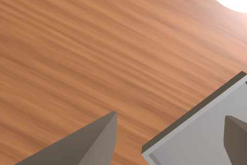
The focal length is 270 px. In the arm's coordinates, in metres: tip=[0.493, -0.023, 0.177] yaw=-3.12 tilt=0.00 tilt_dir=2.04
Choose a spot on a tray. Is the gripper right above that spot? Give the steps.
Tray: at (206, 133)
Going straight down, the gripper lands at: (165, 91)
Error right in the image ≈ 0.037 m
Error up in the image ≈ -0.037 m
Image right, in the arm's axes = (cos(yaw), sin(yaw)) = (cos(-3.12), sin(-3.12)) = (-1.000, -0.022)
Image up, in the arm's axes = (-sin(yaw), cos(yaw)) = (0.022, -1.000)
Move = error right × image right + error up × image up = 0.037 × (-1.000, -0.022) + (-0.037) × (0.022, -1.000) = (-0.038, 0.036) m
New position = tip + move = (0.493, -0.023) + (-0.038, 0.036) = (0.455, 0.013) m
Distance to move = √((-0.038)² + 0.036²) = 0.052 m
Lined up (within 0.02 m)? 0.052 ≥ 0.02, so no
